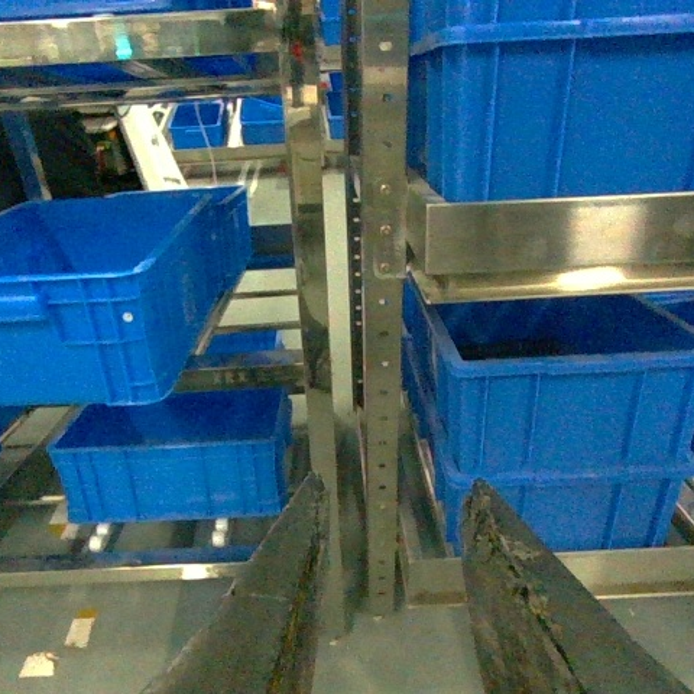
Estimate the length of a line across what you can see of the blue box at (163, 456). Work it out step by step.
Actual size ≈ 41.5 cm
Endpoints: (54, 462), (285, 451)
Apparent size = sqrt((285 - 54)^2 + (462 - 451)^2) = 231 px
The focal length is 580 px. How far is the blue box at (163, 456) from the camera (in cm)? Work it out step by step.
Distance from the camera = focal length * actual size / apparent size = 580 * 41.5 / 231 = 104.2 cm
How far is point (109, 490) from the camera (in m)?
1.064
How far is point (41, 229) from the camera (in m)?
0.989
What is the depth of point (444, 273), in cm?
58.4
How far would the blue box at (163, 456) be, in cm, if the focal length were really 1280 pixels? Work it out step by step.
Distance from the camera = focal length * actual size / apparent size = 1280 * 41.5 / 231 = 230.0 cm
